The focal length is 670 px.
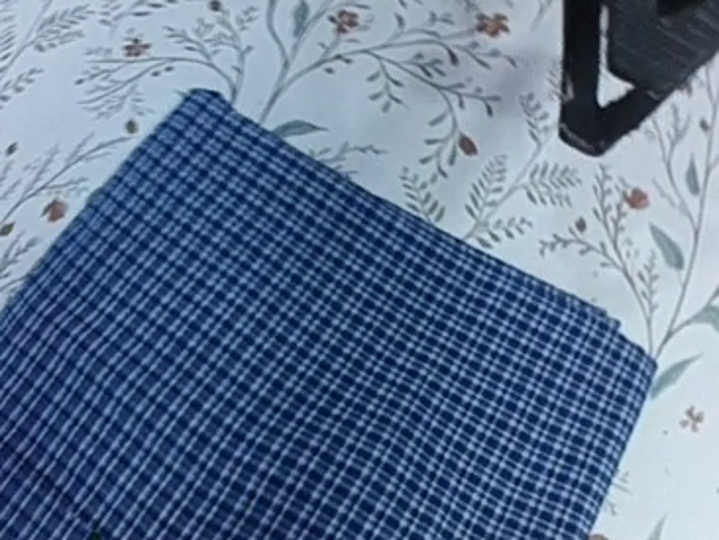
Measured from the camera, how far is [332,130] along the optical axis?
291 millimetres

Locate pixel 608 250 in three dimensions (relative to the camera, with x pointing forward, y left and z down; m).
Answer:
(0.269, -0.104, -0.008)

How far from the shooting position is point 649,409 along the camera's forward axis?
0.24 meters

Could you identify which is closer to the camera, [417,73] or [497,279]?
[497,279]

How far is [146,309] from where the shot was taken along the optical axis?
0.22 m

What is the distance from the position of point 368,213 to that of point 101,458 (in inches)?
5.06

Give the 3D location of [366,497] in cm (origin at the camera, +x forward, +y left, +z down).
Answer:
(20.1, -0.2, 7.1)

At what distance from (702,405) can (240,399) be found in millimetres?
178

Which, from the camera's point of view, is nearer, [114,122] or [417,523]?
[417,523]

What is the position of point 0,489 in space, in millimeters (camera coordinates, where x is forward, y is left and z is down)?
(188, 115, 72)

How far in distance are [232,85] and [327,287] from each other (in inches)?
4.83

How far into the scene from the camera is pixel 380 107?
0.30m

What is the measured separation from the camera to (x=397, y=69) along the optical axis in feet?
1.01

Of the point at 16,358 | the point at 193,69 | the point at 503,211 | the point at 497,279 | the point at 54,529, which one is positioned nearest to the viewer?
the point at 54,529

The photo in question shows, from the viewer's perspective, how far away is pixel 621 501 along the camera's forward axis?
22.5 centimetres

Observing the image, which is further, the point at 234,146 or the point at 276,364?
the point at 234,146

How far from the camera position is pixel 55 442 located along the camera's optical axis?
0.652 ft

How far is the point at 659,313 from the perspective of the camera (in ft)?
0.84

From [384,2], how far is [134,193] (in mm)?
169

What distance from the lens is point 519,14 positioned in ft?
1.07

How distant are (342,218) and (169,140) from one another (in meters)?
0.07

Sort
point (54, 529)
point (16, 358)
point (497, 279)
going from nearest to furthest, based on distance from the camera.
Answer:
point (54, 529) < point (16, 358) < point (497, 279)

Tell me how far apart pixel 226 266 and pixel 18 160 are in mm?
133
